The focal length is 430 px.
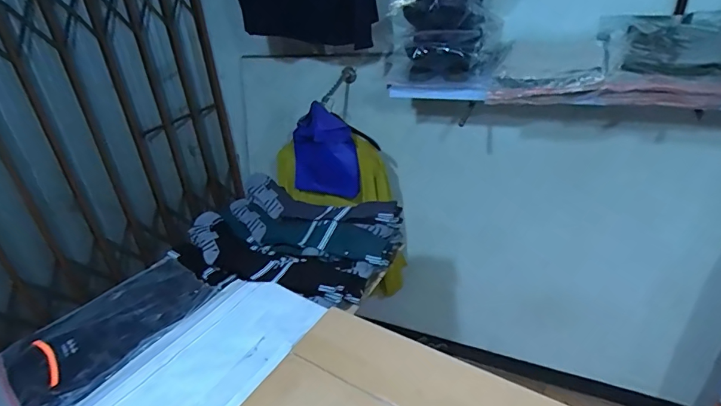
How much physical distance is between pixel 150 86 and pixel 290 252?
1.389 meters

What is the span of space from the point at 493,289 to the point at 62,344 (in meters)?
1.513

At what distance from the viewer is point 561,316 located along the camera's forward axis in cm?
174.1

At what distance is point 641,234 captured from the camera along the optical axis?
156.2 cm

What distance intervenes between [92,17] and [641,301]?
240.4cm

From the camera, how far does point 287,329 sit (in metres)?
0.818

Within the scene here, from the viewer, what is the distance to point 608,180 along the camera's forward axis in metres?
1.574

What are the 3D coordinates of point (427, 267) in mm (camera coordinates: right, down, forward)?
(285, 275, 1863)

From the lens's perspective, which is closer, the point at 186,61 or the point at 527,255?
the point at 527,255

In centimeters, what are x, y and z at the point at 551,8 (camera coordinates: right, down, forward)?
(82.7, -84.5, 186.7)

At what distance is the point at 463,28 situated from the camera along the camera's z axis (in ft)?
4.251

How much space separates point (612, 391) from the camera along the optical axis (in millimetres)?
1667

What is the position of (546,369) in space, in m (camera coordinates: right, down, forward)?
(0.744, 0.665, 1.764)

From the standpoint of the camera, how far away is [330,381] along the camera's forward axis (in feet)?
2.308

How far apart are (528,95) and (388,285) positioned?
1003 millimetres

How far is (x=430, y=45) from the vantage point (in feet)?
4.337

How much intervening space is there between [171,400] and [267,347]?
6.78 inches

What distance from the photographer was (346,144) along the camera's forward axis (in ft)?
5.016

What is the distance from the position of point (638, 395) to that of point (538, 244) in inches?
25.24

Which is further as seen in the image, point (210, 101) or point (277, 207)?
point (210, 101)

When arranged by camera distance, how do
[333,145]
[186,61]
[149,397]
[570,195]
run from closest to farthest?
1. [149,397]
2. [333,145]
3. [570,195]
4. [186,61]

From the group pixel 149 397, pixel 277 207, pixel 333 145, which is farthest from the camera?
pixel 333 145
